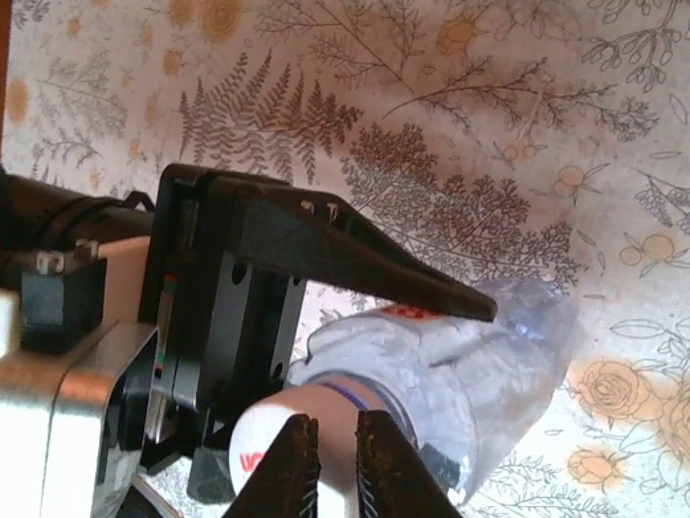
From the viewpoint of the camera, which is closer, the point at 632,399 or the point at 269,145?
the point at 632,399

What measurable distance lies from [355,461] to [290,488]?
1.30 inches

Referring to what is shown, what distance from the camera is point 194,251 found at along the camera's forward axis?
164 mm

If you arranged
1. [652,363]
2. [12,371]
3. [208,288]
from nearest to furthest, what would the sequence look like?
1. [12,371]
2. [208,288]
3. [652,363]

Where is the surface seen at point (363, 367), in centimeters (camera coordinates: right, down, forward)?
(0.4, 2.6, 12.4)

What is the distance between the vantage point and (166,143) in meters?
0.390

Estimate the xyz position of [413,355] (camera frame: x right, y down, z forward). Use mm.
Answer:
(17, 24, 126)

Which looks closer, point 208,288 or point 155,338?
point 155,338

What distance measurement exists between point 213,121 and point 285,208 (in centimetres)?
23.4

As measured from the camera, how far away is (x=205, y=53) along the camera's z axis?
359 millimetres

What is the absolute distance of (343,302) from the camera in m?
0.313

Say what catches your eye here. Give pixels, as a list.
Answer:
- white cap (260, 448)

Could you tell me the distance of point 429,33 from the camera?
0.887 feet

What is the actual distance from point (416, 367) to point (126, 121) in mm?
375

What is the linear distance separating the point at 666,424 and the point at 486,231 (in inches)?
4.57

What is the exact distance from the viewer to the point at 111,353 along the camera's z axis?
0.115 m

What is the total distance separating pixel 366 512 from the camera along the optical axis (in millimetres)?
81

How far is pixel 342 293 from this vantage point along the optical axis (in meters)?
0.313
